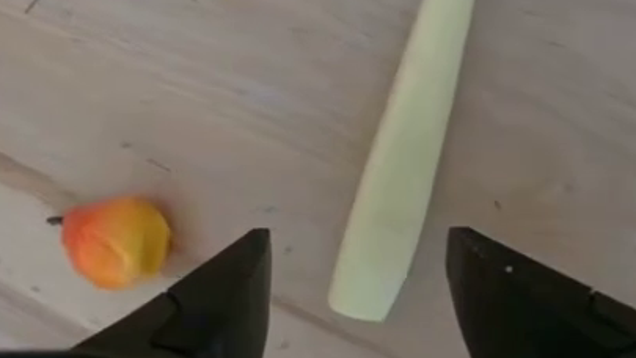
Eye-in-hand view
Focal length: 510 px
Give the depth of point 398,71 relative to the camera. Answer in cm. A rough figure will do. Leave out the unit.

13

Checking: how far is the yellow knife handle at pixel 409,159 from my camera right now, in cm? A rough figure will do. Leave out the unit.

13

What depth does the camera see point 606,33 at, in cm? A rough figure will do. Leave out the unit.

12

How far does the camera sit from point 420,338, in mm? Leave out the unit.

151

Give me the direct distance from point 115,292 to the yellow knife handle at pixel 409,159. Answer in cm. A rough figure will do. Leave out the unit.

11

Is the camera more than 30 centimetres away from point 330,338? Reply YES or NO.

NO

